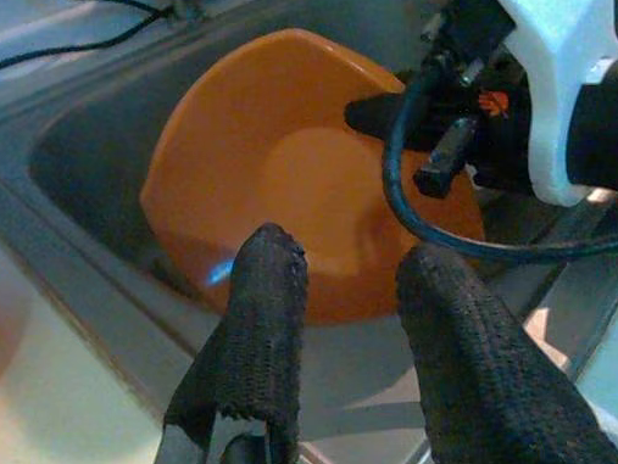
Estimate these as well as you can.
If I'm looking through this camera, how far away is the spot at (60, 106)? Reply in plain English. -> The camera is 0.375 meters from the spot at (60, 106).
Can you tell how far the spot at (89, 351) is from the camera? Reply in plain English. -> The depth is 0.189 meters.
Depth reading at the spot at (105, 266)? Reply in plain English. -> That's 0.224 meters.
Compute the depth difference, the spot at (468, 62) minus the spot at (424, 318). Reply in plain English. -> The spot at (468, 62) is farther by 0.081 meters.
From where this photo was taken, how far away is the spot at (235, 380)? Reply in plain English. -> About 0.062 meters.
